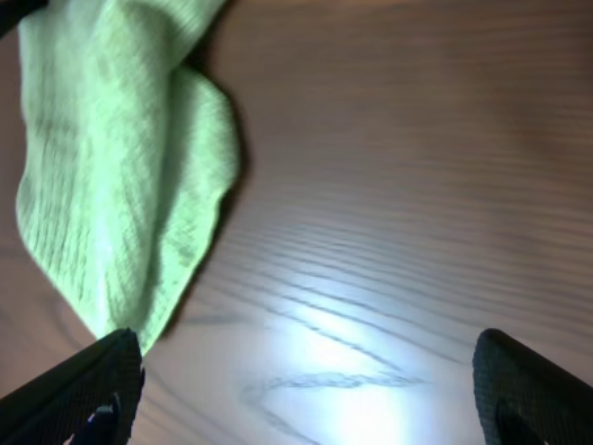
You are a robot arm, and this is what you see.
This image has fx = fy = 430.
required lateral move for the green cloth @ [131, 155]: left
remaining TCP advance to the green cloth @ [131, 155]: 16.5 cm
